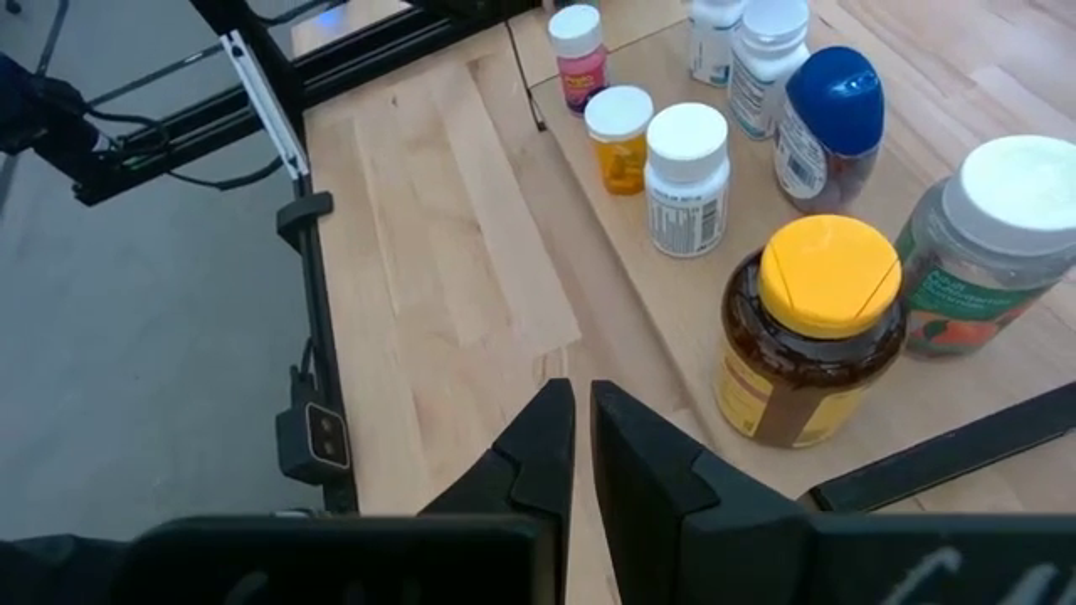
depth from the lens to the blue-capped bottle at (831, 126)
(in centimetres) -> 29.7 centimetres from the camera.
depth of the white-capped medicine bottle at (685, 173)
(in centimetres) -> 30.0 centimetres from the camera.
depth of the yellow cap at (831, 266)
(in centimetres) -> 19.9 centimetres from the camera.
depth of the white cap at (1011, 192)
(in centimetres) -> 21.7 centimetres from the camera.
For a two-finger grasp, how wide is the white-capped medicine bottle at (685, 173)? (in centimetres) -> My estimate is 4.7 centimetres.
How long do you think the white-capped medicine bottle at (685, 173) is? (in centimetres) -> About 9.6 centimetres.
